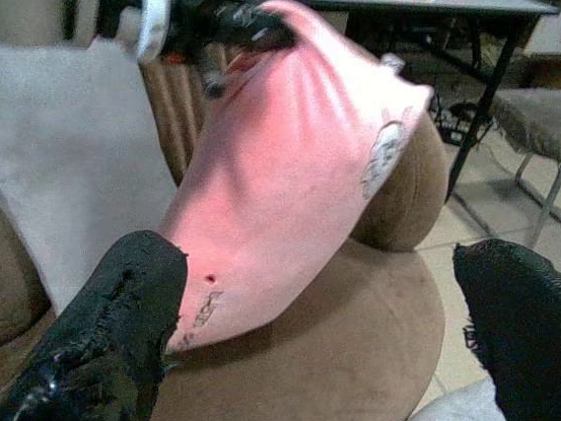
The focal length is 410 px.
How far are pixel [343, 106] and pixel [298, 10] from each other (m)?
0.089 metres

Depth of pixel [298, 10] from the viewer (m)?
0.351 metres

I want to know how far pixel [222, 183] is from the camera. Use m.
0.395 metres

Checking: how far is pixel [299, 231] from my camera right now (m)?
0.438 metres

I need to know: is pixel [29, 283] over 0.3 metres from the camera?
Yes

